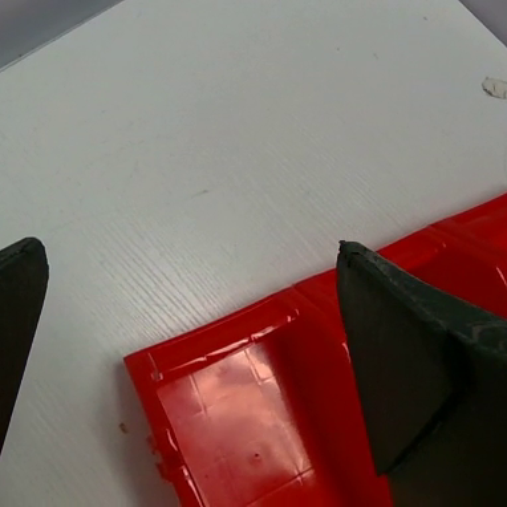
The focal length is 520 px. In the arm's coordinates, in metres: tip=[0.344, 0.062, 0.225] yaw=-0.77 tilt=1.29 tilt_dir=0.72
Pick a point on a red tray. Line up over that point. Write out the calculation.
Red tray: pixel (251, 401)
Going straight down, the gripper lands at: (117, 339)
Offset right in the image ≈ 0.089 m
Offset up in the image ≈ -0.037 m
Image right, in the arm's axes = (cos(yaw), sin(yaw)) = (cos(-0.77), sin(-0.77)) = (0.718, -0.696)
Image up, in the arm's axes = (-sin(yaw), cos(yaw)) = (0.696, 0.718)
Move = offset right × image right + offset up × image up = 0.089 × (0.718, -0.696) + (-0.037) × (0.696, 0.718) = (0.038, -0.089) m
Target = tip + move = (0.344, 0.062) + (0.038, -0.089) = (0.382, -0.027) m
Length of the move = √(0.038² + (-0.089)²) = 0.097 m
Already lined up (within 0.02 m)? 0.097 ≥ 0.02, so no
